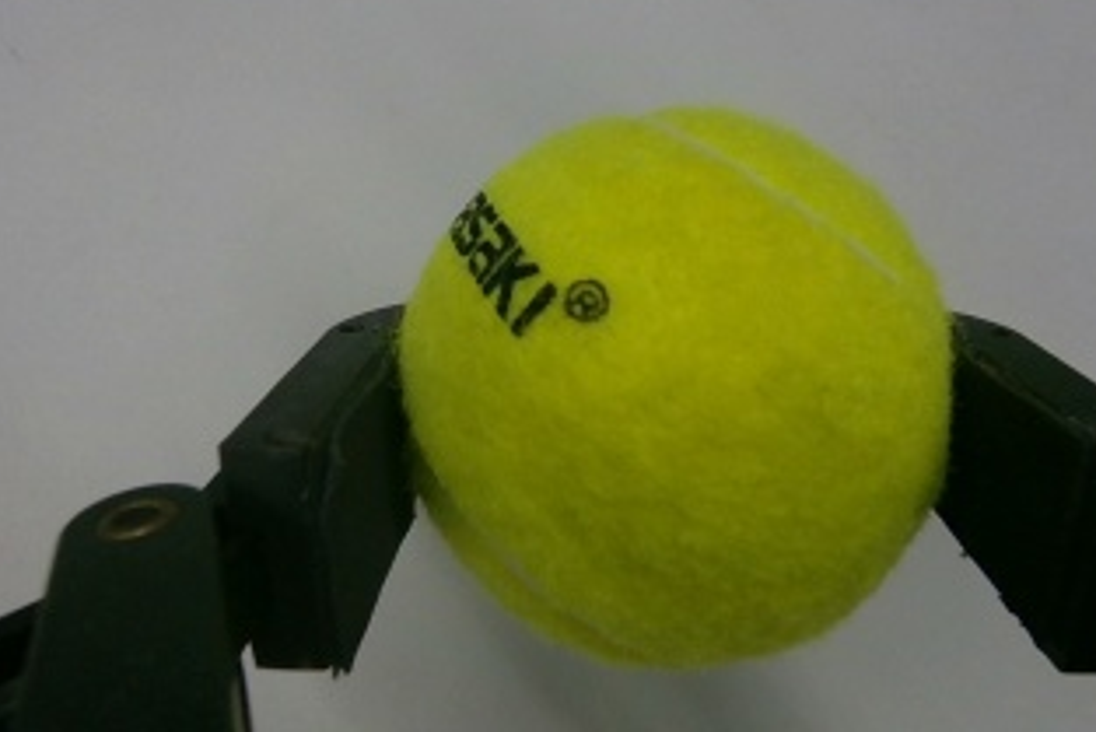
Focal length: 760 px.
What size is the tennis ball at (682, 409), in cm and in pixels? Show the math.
True span ≈ 5.6 cm
Edge pixels: (643, 116), (716, 661)
Span in the image = √((716 − 643)² + (661 − 116)²) = 550 px
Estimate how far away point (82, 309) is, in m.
0.164
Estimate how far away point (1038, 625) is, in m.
0.075
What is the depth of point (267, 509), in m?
0.067
